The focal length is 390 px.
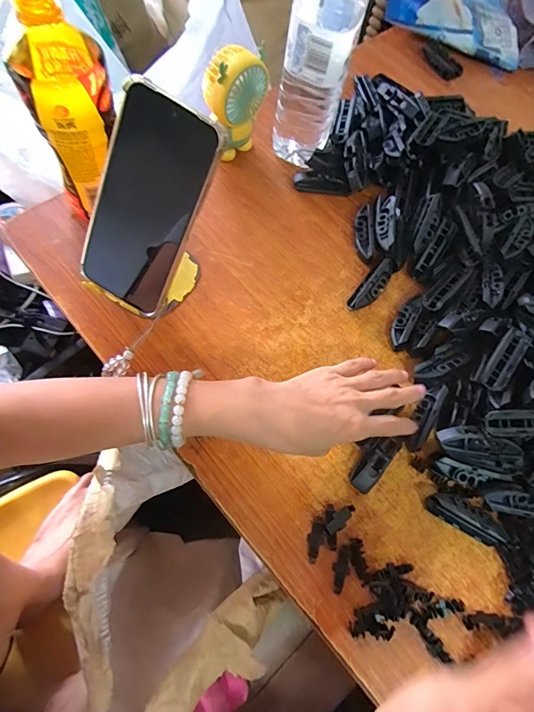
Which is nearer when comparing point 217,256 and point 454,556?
point 454,556

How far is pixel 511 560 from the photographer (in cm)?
33.5

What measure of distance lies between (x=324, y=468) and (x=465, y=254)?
0.907 ft

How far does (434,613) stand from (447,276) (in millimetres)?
317

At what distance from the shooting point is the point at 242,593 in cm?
35.5

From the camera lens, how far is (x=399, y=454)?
0.361 metres

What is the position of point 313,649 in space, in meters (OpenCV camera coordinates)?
(0.094, 0.599, 0.789)

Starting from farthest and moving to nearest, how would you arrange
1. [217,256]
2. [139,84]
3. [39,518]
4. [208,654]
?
[39,518] > [217,256] > [208,654] > [139,84]

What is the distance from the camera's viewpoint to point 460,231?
1.404 ft

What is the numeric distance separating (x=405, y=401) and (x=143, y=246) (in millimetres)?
316

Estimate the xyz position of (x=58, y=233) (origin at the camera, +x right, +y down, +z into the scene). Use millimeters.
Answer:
(-221, -130, 408)

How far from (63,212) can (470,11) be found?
0.652m

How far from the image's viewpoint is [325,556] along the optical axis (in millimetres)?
326

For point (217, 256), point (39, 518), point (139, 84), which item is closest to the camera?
point (139, 84)

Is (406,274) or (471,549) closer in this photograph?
(471,549)

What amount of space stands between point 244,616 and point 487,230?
45.7cm

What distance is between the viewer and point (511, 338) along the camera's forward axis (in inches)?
14.40

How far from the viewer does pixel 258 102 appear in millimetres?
425

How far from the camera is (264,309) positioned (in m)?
0.403

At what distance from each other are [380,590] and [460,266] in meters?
0.329

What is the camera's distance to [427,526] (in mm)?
343

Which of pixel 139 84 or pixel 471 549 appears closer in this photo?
pixel 139 84

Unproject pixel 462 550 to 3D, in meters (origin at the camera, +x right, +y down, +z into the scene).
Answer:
(0.171, 0.170, 0.338)
